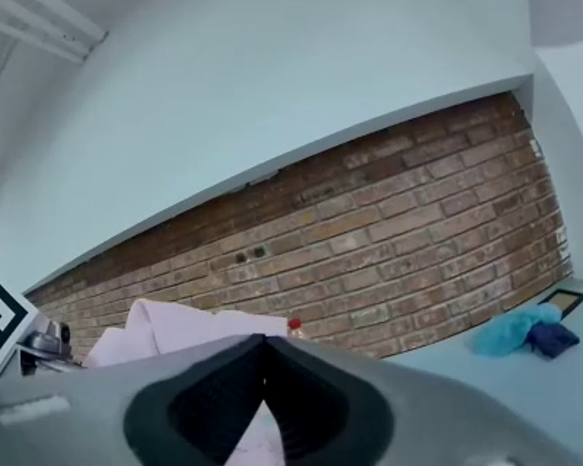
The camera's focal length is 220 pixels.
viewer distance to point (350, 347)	65.7 centimeters
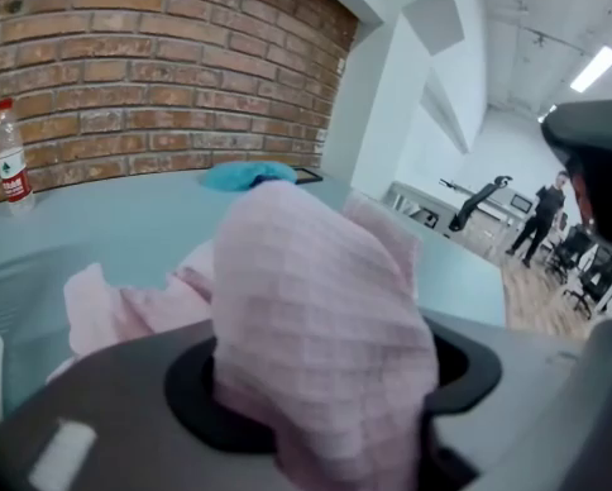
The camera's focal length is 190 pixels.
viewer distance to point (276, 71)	46.2 centimeters
